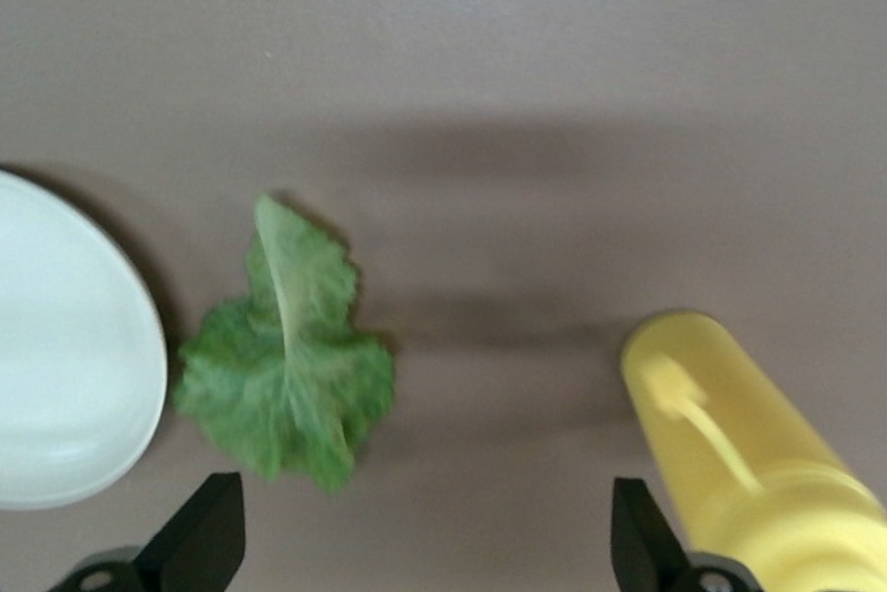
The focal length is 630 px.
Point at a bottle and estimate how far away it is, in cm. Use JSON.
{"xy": [764, 474], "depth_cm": 21.1}
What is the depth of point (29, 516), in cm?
39.6
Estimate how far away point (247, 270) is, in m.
0.340
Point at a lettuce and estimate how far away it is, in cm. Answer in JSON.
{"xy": [286, 360], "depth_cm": 33.6}
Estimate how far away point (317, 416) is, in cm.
34.6
